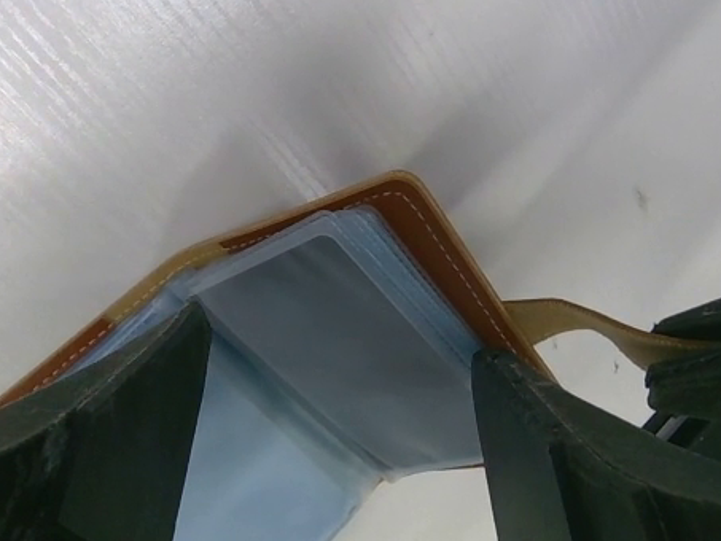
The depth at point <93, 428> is 9.0 cm.
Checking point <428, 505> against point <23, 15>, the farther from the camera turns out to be point <428, 505>.
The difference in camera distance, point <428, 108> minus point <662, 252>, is -5.4 cm.
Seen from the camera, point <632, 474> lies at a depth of 7.0 cm.
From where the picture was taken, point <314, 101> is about 17.3 cm away.
